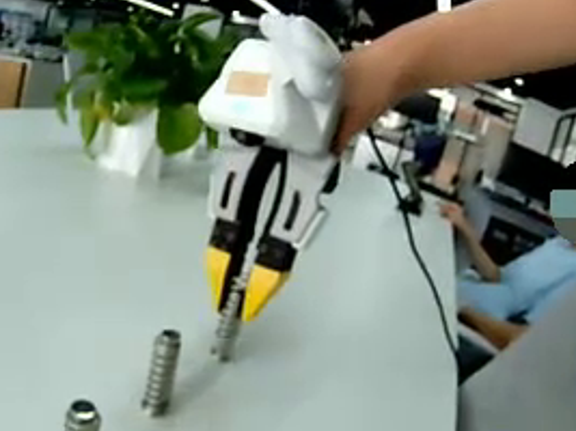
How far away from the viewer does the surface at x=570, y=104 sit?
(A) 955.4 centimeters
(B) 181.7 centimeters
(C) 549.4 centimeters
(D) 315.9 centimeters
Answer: C
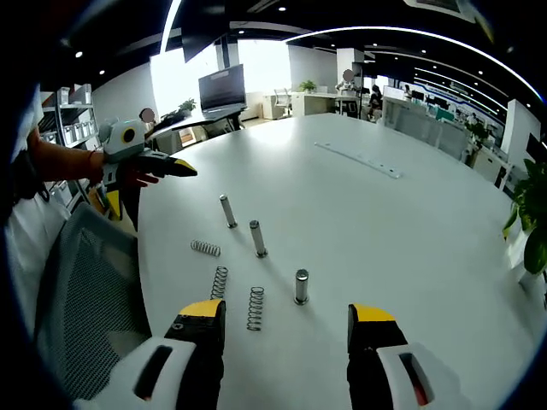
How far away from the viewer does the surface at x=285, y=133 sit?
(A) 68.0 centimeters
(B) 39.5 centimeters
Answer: A
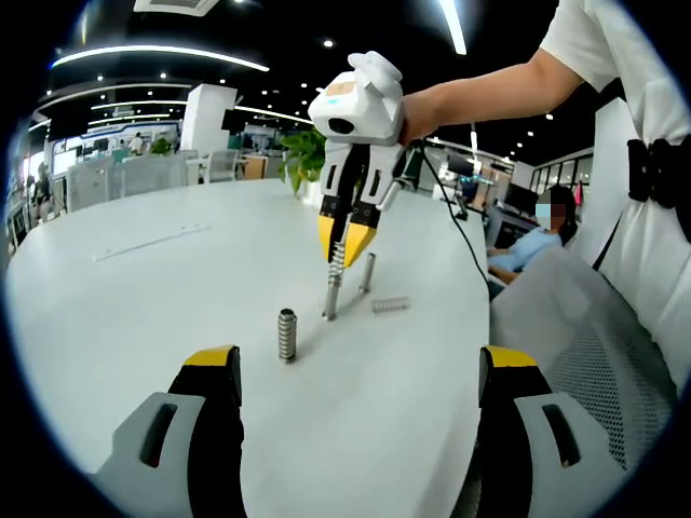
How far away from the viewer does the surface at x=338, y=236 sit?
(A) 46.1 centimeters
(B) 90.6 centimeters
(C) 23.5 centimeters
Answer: C
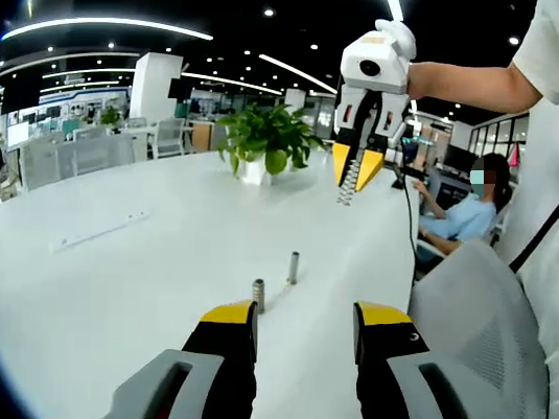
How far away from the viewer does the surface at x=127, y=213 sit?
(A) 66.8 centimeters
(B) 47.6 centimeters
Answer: B
